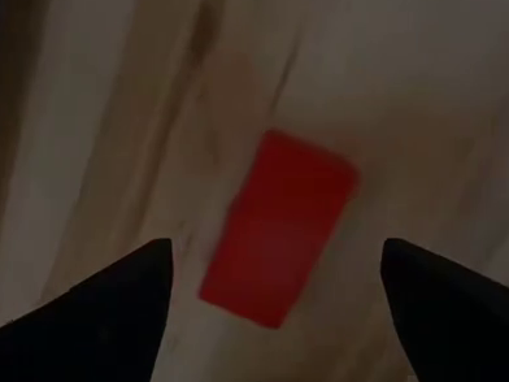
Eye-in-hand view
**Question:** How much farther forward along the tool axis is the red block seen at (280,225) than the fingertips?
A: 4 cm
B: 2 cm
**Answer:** B

